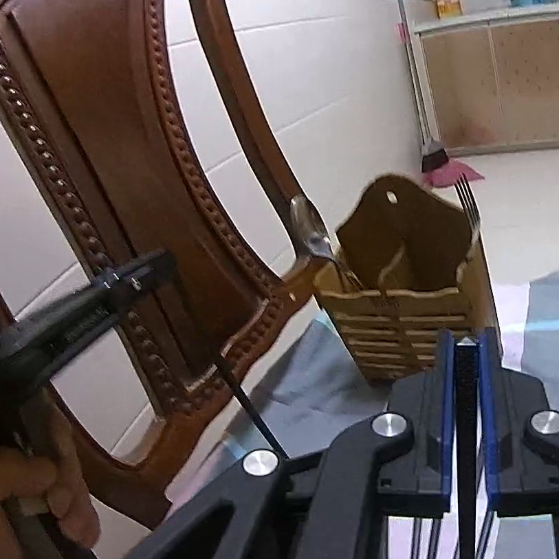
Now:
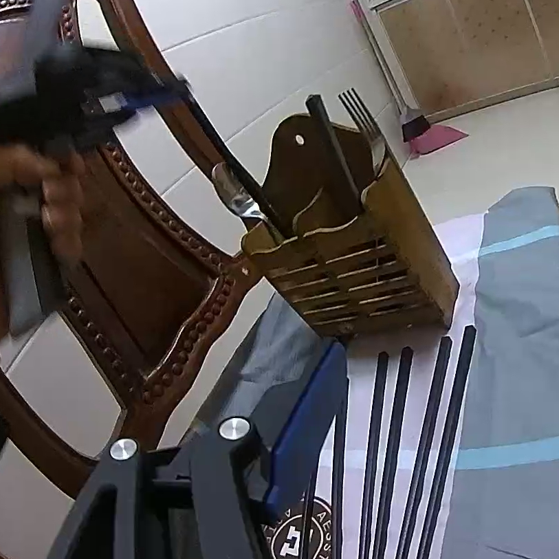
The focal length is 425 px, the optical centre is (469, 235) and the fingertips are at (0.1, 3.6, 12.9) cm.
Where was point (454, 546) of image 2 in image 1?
out of view
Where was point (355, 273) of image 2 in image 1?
[424, 333]
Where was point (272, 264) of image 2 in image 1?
[339, 307]
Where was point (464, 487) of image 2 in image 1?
[508, 533]
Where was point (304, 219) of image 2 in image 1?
[389, 277]
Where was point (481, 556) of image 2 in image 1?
out of view
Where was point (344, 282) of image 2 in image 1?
[410, 338]
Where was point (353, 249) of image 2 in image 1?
[430, 314]
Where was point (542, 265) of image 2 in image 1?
out of view
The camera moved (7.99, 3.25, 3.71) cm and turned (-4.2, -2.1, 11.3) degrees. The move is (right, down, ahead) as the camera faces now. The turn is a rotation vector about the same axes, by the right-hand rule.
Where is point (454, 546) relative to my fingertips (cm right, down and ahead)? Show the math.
In image 1: out of view, so can't triangulate
Estimated depth: about 18.9 cm
Right of the camera: about -0.8 cm
Down from the camera: about 17.3 cm
Offset = (right, down, depth) - fingertips = (-0.8, 17.3, 18.9) - (0.1, 3.6, 12.9) = (-0.9, 13.7, 6.0) cm
Is that point where the fingertips would close? no
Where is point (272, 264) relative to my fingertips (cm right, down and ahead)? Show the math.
In image 1: (339, 307)
Lens distortion: too large to triangulate
Estimated depth: about 33.2 cm
Right of the camera: about -16.6 cm
Down from the camera: about 2.4 cm
Offset = (right, down, depth) - fingertips = (-16.6, 2.4, 33.2) - (0.1, 3.6, 12.9) = (-16.7, -1.2, 20.3) cm
Is that point where the fingertips would close? no
